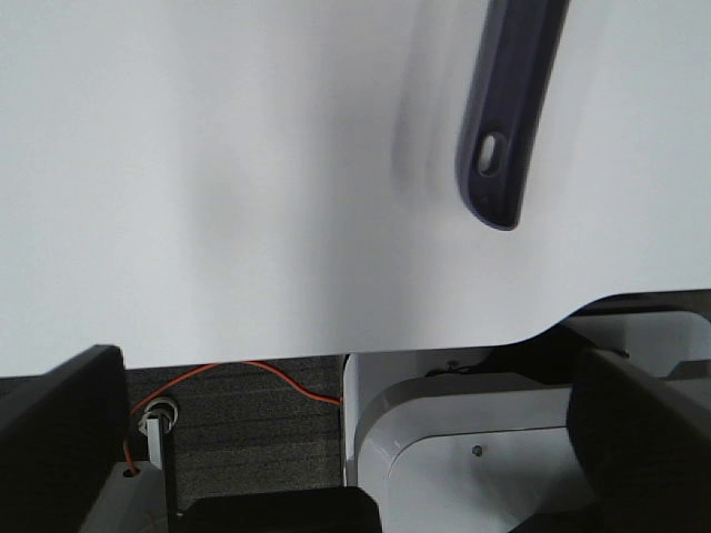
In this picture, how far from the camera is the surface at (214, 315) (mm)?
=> 277 millimeters
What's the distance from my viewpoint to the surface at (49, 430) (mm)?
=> 91 millimeters
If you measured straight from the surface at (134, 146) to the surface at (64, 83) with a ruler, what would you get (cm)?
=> 3.9 centimeters
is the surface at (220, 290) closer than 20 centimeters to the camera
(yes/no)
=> no
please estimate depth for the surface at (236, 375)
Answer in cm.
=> 109.8 centimeters
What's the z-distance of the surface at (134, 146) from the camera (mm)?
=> 256 millimeters
